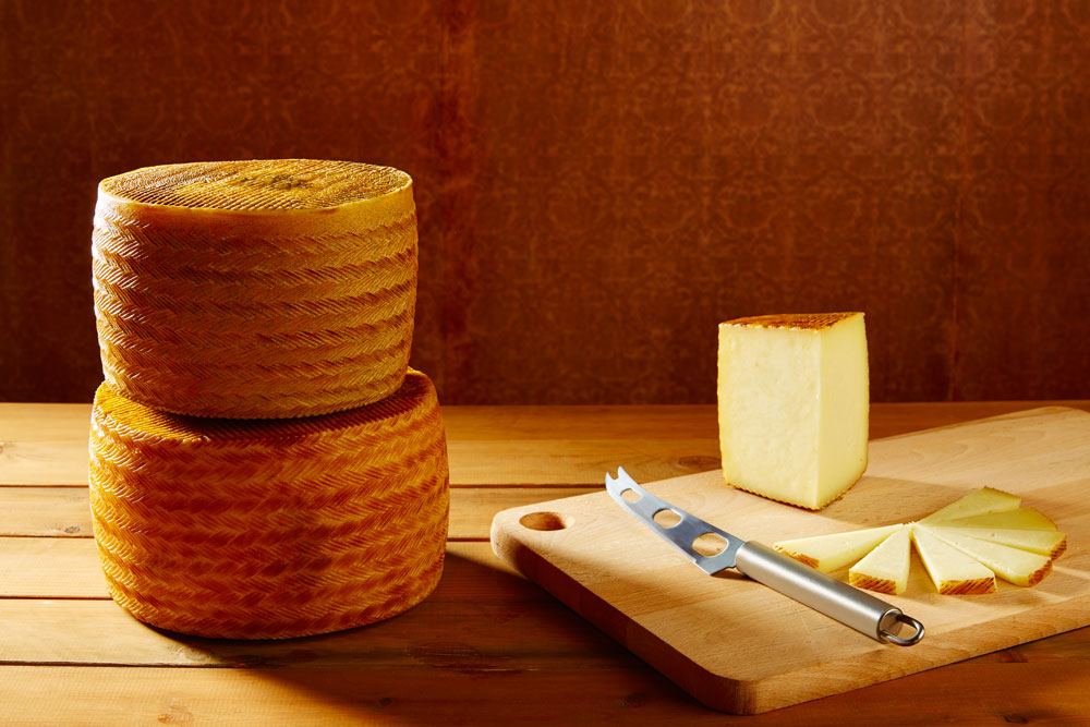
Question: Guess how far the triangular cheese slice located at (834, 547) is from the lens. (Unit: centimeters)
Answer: 117.8 centimeters

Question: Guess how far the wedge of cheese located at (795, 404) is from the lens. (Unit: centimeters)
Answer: 130.1 centimeters

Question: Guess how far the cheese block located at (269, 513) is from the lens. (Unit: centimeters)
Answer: 109.3 centimeters

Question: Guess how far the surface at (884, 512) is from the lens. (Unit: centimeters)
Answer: 128.2 centimeters

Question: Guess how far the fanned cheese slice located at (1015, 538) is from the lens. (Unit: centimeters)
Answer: 119.7 centimeters

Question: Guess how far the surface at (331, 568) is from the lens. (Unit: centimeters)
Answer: 111.0 centimeters

